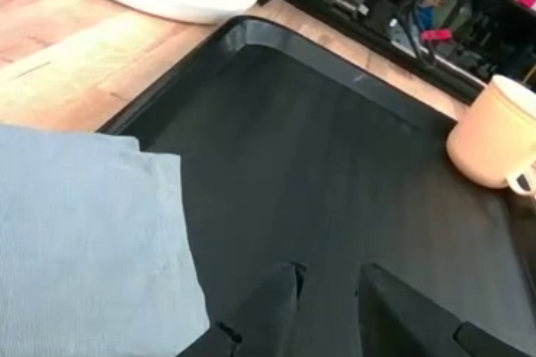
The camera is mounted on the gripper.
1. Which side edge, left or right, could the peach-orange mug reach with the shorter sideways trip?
right
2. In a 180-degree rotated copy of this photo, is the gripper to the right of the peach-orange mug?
yes
